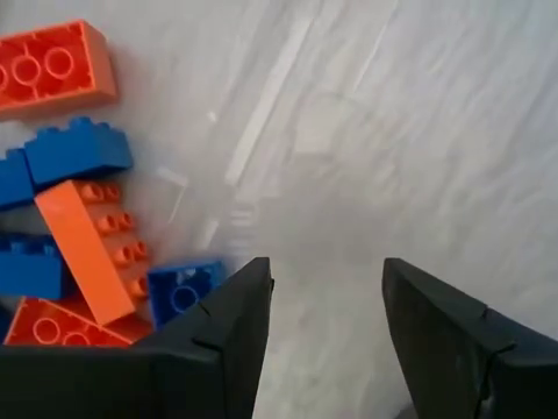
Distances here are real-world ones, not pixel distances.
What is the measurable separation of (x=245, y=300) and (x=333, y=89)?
0.138 meters

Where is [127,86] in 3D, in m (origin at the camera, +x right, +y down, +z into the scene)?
(-0.077, -0.062, 0.192)

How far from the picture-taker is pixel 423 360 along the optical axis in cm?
7.9

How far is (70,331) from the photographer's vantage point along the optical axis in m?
0.178

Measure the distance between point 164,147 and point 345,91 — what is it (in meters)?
0.095

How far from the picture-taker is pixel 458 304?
0.075 m

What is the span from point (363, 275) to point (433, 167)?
0.064m

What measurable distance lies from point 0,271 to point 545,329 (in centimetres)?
26.3

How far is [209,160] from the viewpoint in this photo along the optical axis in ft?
0.631

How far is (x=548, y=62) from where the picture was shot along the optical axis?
17.8 centimetres

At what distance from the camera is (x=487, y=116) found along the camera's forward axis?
0.596 feet

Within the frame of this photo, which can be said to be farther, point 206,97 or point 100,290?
point 206,97

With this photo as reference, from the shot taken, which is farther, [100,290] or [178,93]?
[178,93]

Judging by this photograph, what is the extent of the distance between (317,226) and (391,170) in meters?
0.046

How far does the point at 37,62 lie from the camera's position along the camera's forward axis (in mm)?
170

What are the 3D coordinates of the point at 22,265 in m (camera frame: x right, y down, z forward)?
(-0.114, 0.025, 0.167)

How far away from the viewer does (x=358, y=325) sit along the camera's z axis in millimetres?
193

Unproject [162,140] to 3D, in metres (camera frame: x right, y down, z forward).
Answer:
(-0.060, -0.035, 0.193)

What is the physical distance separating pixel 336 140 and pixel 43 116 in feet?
0.494

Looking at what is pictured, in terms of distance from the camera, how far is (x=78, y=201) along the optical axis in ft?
0.534

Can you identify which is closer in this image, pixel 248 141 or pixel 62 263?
pixel 62 263
